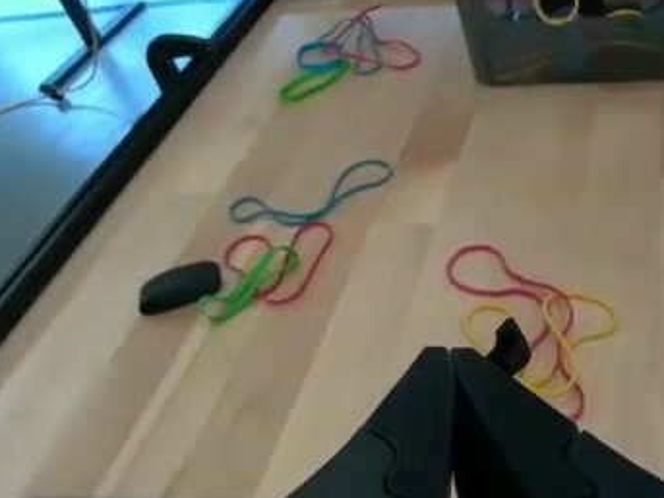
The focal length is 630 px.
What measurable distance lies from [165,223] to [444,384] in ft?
1.463

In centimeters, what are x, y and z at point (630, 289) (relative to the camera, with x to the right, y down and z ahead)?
(17.1, 2.3, 34.8)

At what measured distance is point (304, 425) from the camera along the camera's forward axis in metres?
0.345

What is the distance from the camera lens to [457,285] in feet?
1.262

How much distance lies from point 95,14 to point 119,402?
11.381ft

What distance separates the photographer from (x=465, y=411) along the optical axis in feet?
0.273

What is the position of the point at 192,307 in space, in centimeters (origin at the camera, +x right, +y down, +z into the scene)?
(-9.4, 4.0, 43.3)

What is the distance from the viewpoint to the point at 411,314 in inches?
14.91

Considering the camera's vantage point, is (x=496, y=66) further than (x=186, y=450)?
Yes

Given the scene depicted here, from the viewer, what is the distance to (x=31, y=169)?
2.474 m

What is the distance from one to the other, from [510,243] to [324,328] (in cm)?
13.0

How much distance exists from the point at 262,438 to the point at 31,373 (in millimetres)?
185

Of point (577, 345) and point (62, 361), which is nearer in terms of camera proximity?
point (577, 345)

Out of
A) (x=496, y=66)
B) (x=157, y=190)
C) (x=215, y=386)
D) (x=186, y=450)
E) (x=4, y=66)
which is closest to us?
(x=186, y=450)

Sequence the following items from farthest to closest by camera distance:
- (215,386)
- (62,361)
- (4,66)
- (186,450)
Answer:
(4,66), (62,361), (215,386), (186,450)

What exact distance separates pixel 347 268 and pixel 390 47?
0.285 meters

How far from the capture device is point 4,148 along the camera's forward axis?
2.665 m

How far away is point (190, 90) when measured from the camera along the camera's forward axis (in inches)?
25.12

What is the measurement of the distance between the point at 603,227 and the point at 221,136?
0.342 metres

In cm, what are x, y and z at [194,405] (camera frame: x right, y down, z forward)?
(-8.1, 9.3, 37.4)

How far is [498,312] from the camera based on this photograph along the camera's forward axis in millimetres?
361

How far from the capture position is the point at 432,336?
363mm
